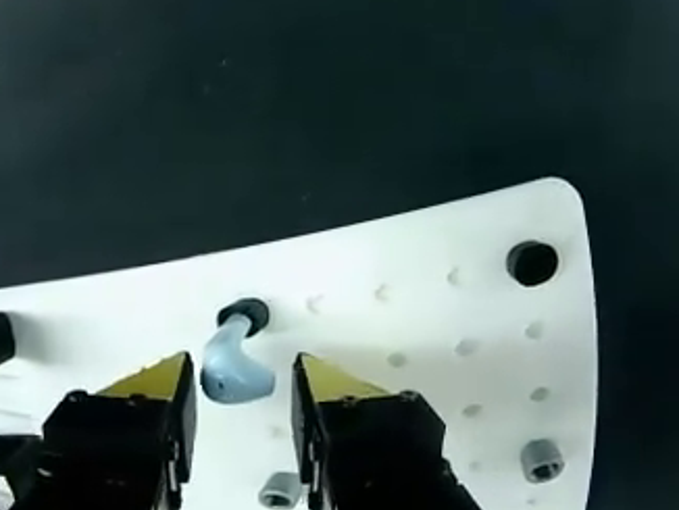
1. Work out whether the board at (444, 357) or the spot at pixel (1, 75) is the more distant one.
The spot at pixel (1, 75) lies farther out.
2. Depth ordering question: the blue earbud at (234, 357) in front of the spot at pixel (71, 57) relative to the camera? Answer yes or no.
Yes
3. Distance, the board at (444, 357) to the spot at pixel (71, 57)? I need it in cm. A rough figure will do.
I'd say 18 cm.
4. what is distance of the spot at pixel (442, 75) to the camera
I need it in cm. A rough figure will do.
Looks like 12 cm.
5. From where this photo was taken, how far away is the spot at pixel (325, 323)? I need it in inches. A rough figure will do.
5 in or so.
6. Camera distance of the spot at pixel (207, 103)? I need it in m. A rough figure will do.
The camera is 0.13 m from the spot at pixel (207, 103).
